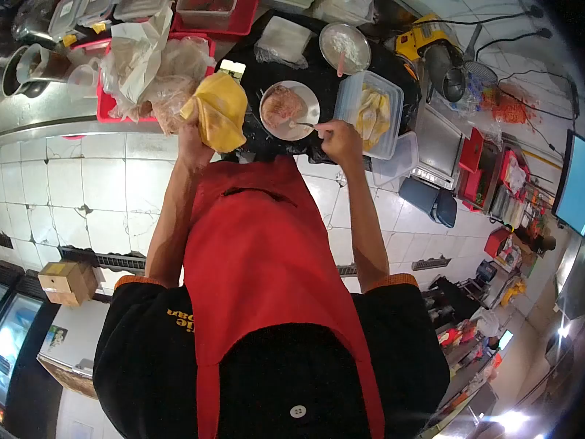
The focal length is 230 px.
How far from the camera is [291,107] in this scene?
0.575m

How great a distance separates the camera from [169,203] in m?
0.373

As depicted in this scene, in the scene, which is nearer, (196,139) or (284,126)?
(196,139)

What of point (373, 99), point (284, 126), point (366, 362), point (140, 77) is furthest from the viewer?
point (284, 126)

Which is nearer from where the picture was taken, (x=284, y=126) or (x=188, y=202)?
(x=188, y=202)

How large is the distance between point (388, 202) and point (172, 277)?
2.060m

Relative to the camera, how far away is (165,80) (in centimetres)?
35.3

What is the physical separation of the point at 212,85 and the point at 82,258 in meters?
1.918

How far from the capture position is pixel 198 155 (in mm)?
372

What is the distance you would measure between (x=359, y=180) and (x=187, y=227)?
35.6 cm

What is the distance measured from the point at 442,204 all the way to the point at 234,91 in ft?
6.023

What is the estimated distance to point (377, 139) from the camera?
61.2cm

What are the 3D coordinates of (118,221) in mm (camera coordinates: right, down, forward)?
(-1272, 13, 1303)

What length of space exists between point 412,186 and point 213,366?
7.762 ft

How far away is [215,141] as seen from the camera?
1.222 feet

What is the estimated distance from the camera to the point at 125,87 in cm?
32.6

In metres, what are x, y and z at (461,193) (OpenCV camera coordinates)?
(1.526, -0.232, 1.586)

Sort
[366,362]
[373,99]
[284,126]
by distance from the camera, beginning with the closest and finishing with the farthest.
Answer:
[366,362], [373,99], [284,126]

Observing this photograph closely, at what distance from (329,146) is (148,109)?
43.3 centimetres

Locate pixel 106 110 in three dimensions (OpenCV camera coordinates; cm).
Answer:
(-46.2, -28.3, 37.4)

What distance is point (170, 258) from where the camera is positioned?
38.2 cm

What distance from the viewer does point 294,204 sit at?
1.560 ft
